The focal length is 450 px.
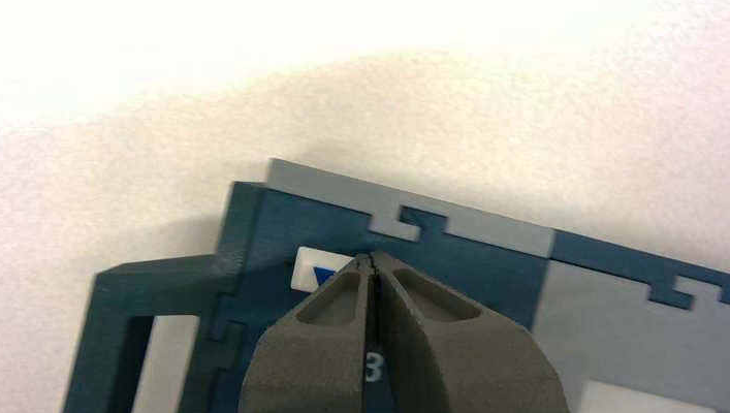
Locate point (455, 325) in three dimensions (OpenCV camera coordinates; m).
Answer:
(0.017, 0.023, 0.087)

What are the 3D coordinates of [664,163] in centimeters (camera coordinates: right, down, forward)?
(16.2, -2.3, 24.9)

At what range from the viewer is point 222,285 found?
0.478 feet

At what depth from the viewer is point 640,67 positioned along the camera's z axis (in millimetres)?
245

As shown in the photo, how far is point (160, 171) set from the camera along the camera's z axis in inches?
8.87

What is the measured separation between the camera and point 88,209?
0.732 feet

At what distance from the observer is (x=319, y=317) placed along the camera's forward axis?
0.095 meters

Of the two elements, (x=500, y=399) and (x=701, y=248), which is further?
(x=701, y=248)

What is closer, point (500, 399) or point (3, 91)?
point (500, 399)

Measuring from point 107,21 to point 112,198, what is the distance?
0.300 ft

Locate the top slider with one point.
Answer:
(314, 274)

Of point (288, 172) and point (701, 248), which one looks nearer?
point (288, 172)

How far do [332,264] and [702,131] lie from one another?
0.743 feet

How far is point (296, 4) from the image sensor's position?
0.742ft

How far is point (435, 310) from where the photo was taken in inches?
3.87

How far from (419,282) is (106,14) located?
215 mm

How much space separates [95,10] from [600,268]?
0.257m

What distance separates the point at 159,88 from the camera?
0.730ft
